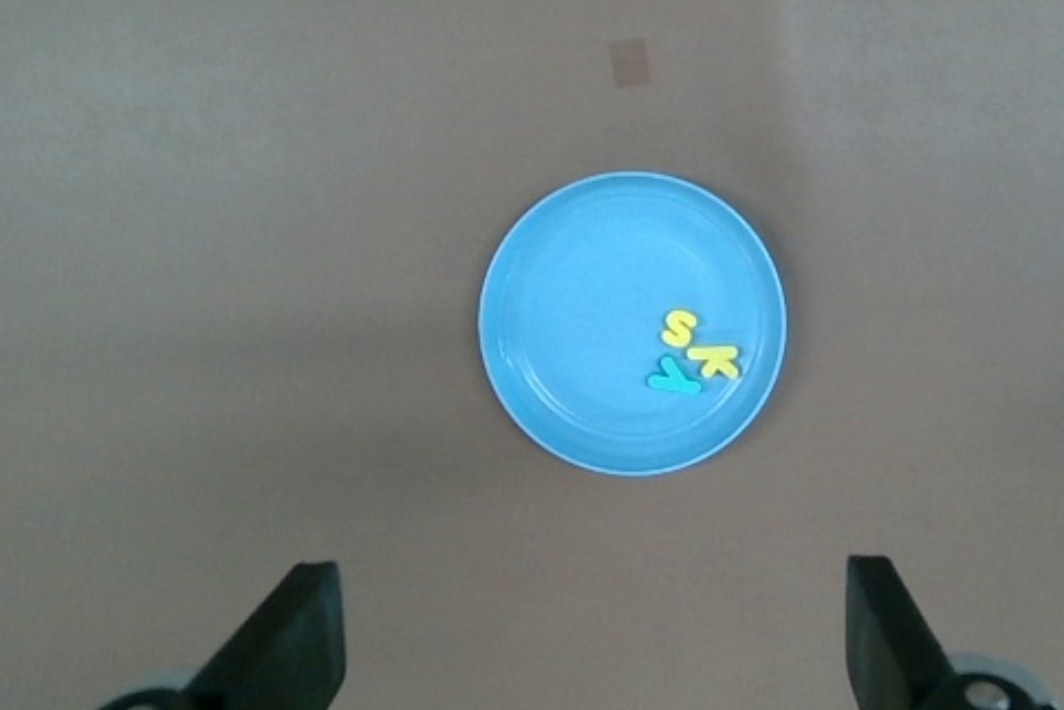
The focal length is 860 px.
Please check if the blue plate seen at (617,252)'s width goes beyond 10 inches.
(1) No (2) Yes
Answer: 1
